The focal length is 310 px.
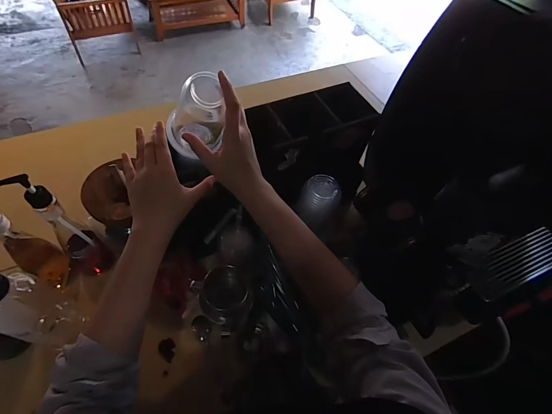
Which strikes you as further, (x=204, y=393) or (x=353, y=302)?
(x=204, y=393)

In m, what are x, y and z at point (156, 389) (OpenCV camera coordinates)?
(-0.209, 0.318, 0.526)

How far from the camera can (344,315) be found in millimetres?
396

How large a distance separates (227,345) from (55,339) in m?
0.311

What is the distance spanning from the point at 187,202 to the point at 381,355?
303mm

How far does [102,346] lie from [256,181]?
0.283 metres

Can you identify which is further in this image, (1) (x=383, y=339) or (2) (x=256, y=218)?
(2) (x=256, y=218)

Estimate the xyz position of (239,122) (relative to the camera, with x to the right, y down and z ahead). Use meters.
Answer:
(-0.049, -0.112, 0.407)

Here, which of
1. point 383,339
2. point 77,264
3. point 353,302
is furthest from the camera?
point 77,264

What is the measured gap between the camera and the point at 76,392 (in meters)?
0.348

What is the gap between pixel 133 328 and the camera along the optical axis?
1.263 feet

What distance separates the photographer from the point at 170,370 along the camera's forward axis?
544mm

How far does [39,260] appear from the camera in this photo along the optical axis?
521mm

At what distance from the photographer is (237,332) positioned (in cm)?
55.8

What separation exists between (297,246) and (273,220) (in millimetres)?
48

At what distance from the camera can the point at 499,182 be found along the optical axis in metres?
0.377

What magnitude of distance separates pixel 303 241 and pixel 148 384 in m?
0.382

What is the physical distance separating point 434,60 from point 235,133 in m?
0.337

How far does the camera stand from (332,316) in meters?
0.406

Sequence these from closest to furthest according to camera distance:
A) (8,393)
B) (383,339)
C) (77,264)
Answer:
1. (383,339)
2. (8,393)
3. (77,264)

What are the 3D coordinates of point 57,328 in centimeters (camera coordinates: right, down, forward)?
(-39.7, 22.0, 53.5)

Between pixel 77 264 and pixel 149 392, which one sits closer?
pixel 149 392

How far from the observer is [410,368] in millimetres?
345
